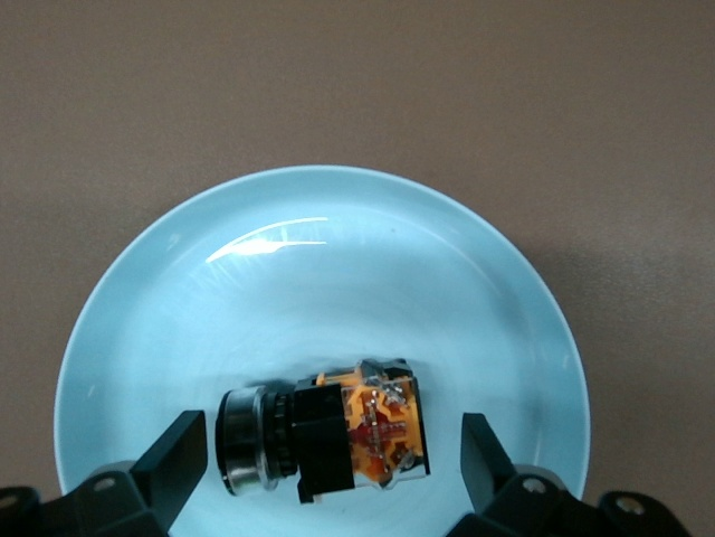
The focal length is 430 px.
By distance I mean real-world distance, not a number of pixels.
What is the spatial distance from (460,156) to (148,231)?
4.55 inches

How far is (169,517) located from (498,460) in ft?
0.31

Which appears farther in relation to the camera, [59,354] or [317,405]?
[59,354]

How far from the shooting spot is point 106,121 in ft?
0.54

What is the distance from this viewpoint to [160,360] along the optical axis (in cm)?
16.0

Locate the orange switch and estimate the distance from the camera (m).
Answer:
(325, 440), 0.139 m

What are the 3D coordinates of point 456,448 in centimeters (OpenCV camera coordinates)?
(3.6, 6.6, 16.3)

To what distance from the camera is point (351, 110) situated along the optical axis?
0.536 ft

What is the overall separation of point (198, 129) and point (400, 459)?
13.9 cm

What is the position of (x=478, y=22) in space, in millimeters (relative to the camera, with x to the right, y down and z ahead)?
(44, -94, 162)

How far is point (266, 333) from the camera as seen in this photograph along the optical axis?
0.16 metres

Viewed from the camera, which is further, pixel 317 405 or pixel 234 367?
pixel 234 367

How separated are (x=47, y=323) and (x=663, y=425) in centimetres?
24.4

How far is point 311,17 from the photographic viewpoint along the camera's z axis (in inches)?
6.37

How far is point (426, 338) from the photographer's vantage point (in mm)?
161

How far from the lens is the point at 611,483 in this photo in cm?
17.0

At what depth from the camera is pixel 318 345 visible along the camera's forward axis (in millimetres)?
162
